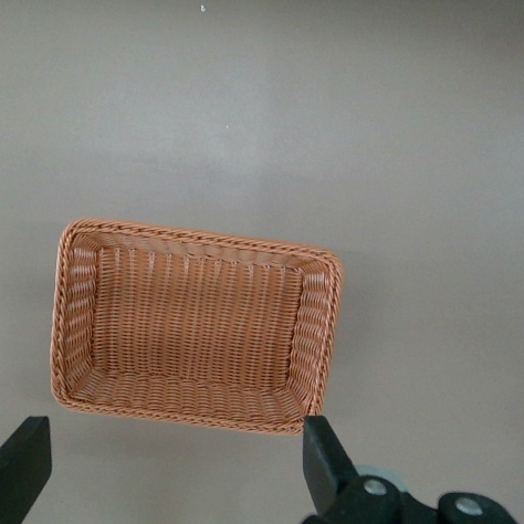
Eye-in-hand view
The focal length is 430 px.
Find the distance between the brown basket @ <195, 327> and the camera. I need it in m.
Approximately 0.585 m

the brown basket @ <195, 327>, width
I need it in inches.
Approximately 9.5 in

